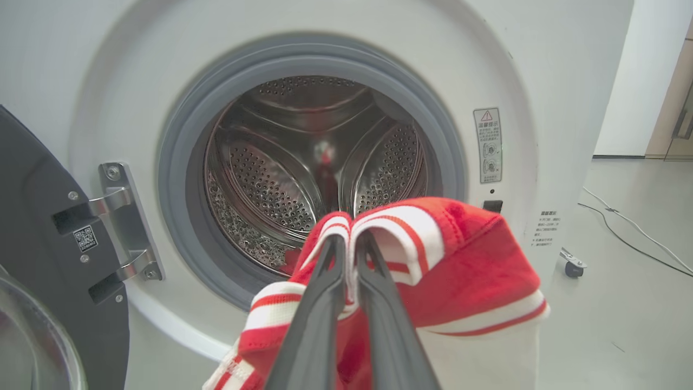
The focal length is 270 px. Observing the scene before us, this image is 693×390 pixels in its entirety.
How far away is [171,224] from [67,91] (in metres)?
0.143

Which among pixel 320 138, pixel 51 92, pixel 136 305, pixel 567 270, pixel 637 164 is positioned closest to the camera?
pixel 51 92

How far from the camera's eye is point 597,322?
28.76 inches

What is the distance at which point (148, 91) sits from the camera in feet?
0.748

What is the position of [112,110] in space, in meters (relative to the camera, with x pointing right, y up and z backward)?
(-0.209, 0.090, -0.230)

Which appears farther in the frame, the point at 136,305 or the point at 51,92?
the point at 136,305

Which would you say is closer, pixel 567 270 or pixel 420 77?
pixel 420 77

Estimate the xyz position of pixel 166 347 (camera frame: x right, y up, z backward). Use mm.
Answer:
(-218, -167, -317)

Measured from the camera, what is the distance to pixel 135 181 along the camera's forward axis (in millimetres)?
257

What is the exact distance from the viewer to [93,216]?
226 mm

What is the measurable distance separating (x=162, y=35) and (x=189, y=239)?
0.193 m

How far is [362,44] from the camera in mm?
227

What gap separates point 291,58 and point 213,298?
27.9cm

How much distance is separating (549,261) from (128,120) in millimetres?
469

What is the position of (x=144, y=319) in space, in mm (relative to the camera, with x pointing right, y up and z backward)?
(-232, -127, -301)

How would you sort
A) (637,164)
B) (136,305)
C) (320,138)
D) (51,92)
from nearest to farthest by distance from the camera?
(51,92) → (136,305) → (320,138) → (637,164)

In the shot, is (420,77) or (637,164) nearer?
(420,77)

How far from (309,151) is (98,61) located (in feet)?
1.261

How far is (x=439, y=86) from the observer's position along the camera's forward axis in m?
0.242

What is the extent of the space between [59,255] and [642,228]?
1998mm

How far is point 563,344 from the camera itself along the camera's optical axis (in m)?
0.662

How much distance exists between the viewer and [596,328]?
2.329 feet

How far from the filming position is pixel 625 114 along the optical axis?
2261mm
